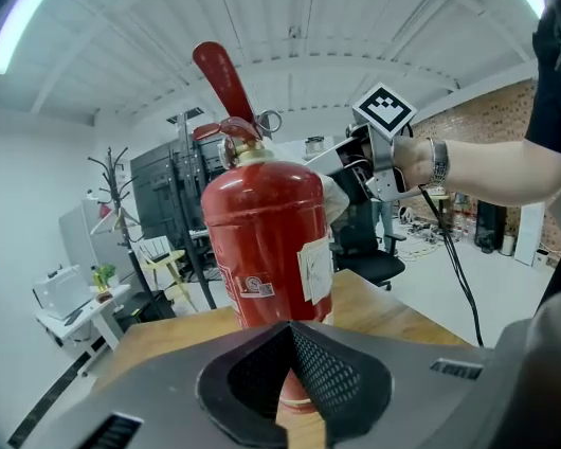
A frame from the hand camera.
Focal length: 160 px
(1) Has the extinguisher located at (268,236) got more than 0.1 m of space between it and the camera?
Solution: yes
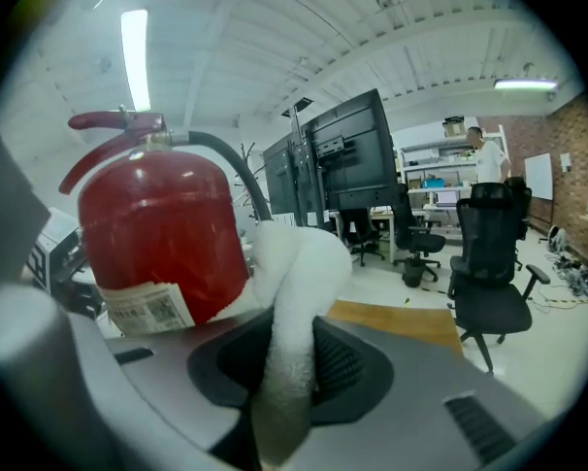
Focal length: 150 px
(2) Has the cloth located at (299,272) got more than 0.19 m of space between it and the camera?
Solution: no
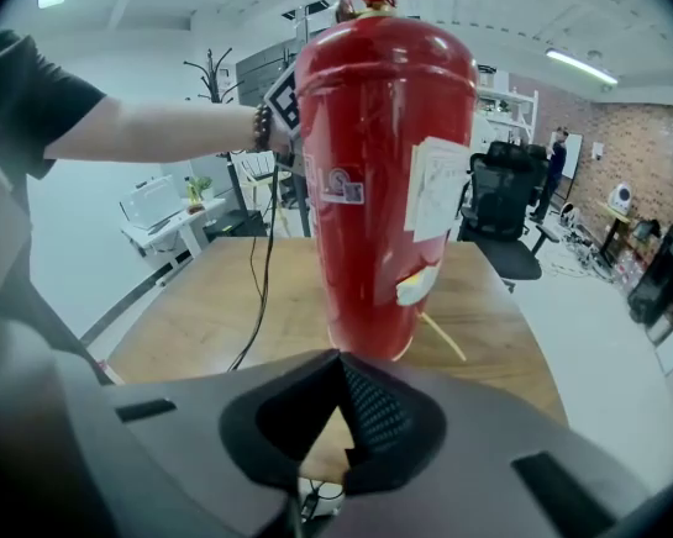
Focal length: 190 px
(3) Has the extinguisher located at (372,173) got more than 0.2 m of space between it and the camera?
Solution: no
